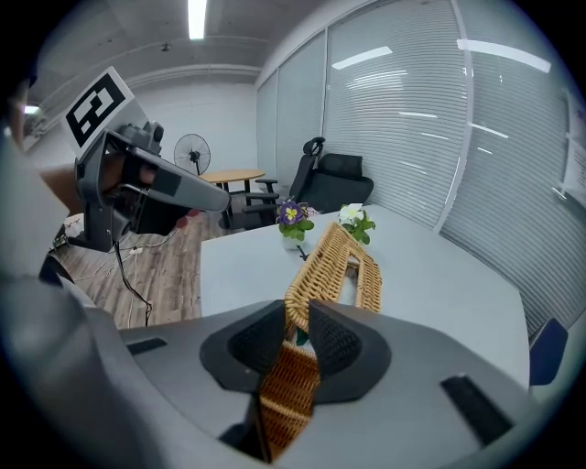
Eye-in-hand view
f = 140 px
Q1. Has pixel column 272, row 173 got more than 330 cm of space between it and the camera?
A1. no

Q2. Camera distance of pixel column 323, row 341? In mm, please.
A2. roughly 79 mm

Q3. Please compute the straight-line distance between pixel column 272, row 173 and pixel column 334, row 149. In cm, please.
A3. roughly 145.2 cm

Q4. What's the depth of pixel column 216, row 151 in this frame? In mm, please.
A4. roughly 2409 mm

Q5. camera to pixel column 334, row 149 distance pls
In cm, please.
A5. roughly 103.9 cm

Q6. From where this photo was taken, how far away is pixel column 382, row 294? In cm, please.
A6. roughly 27.9 cm

